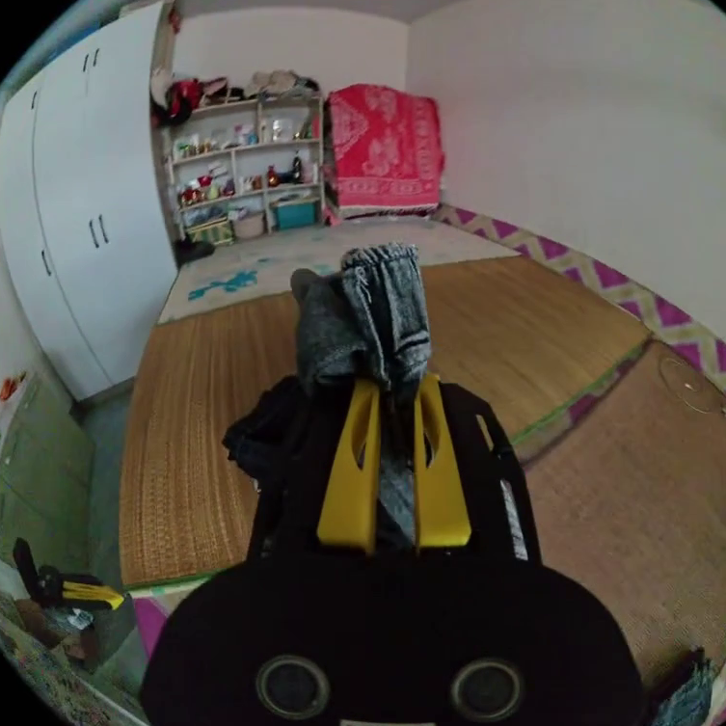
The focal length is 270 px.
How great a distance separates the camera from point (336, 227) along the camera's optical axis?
101.53 inches

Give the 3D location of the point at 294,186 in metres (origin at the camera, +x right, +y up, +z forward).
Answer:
(-0.753, 1.816, 2.487)

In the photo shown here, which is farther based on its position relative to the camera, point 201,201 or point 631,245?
point 201,201

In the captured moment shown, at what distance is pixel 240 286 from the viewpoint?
4.928 ft

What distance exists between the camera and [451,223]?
2656mm

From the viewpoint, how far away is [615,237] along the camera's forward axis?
1.238 m

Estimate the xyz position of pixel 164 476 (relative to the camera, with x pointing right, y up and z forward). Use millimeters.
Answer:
(-540, -290, 591)

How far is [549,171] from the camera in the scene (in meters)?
1.495

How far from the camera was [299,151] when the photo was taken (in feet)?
7.749

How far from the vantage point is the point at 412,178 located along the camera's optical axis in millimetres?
2459

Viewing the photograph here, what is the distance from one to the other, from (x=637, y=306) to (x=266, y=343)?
7.355ft

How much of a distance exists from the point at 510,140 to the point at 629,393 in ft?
7.388

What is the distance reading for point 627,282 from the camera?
1257 millimetres

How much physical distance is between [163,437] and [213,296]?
0.972 m

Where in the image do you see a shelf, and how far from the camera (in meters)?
[242,174], 2.292 meters

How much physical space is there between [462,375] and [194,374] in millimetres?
942

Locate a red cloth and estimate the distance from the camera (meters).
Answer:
(382, 146), 2.232 meters

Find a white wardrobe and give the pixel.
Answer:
(78, 203)

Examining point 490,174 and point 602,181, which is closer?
point 602,181

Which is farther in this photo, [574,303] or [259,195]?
[259,195]
